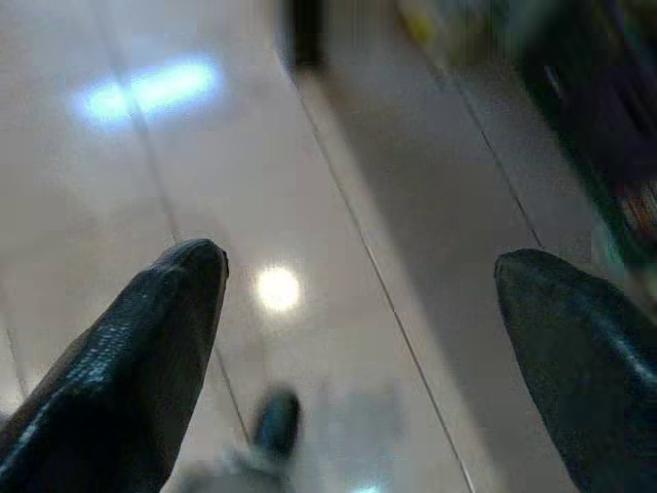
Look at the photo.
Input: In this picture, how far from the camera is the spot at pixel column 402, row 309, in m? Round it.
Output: That's 0.66 m.
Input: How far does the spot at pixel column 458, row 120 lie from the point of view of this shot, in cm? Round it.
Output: That's 79 cm.
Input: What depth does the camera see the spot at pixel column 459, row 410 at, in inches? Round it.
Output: Its depth is about 25 in.
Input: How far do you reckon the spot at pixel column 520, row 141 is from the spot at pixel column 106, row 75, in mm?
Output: Close to 784 mm.
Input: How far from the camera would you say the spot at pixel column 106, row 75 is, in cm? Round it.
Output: Maybe 76 cm.
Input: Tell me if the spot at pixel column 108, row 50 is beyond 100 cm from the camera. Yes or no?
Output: no
